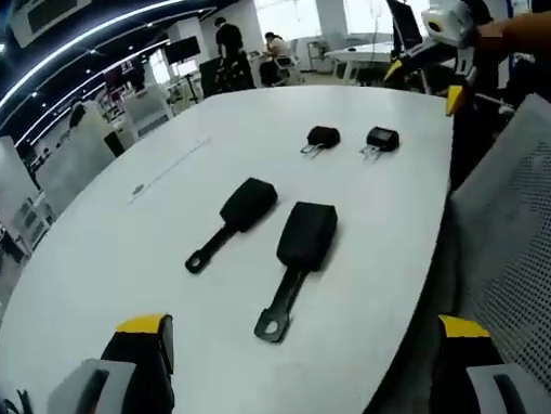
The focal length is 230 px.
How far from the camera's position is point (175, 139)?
64.1 centimetres

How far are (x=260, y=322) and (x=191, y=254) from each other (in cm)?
14.3

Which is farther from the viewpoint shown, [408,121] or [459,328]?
[408,121]

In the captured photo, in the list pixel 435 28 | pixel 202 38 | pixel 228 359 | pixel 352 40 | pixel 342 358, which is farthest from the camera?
pixel 202 38

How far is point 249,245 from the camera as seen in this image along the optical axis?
281 mm

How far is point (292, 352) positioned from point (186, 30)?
18.659 feet

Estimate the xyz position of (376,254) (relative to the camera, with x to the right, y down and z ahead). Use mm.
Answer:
(107, 51, 226)

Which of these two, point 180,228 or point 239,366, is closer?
point 239,366

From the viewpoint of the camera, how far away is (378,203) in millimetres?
273

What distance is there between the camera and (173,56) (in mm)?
2323

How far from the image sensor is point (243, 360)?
0.601 ft

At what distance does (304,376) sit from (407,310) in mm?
112

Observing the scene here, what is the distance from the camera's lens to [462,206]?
204 mm

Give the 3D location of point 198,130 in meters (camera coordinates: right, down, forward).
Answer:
(-0.234, -0.225, 0.635)

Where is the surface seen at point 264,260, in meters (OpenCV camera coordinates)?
(-0.013, 0.061, 0.259)

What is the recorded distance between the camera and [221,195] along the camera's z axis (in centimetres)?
36.9

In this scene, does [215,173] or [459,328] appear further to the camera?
[215,173]

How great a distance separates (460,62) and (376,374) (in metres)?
0.406

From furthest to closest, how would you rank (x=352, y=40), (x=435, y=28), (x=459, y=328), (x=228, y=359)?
1. (x=352, y=40)
2. (x=435, y=28)
3. (x=228, y=359)
4. (x=459, y=328)

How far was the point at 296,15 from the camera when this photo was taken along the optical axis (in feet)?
11.209

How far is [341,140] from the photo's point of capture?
1.309 feet

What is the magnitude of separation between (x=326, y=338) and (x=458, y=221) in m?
0.198

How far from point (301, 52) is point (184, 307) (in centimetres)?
493.6
